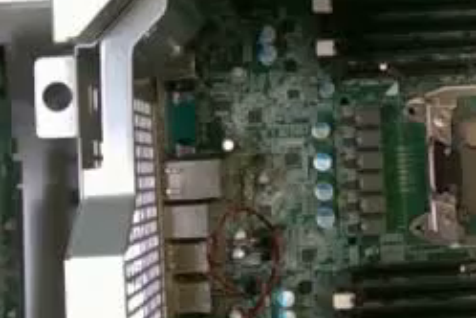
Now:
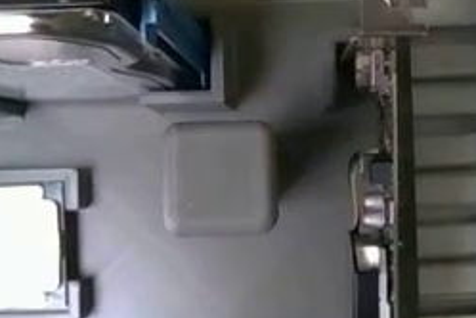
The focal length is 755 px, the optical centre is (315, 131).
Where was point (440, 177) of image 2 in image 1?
hidden
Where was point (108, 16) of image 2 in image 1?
out of view
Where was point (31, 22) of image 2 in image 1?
out of view
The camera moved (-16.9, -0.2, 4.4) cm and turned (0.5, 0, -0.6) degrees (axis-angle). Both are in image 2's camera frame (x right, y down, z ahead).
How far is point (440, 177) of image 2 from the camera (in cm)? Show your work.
Match in image 1: hidden, so can't triangulate
Depth ≈ 33.6 cm
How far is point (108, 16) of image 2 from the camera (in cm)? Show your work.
Match in image 1: out of view, so can't triangulate
Depth ≈ 19.0 cm
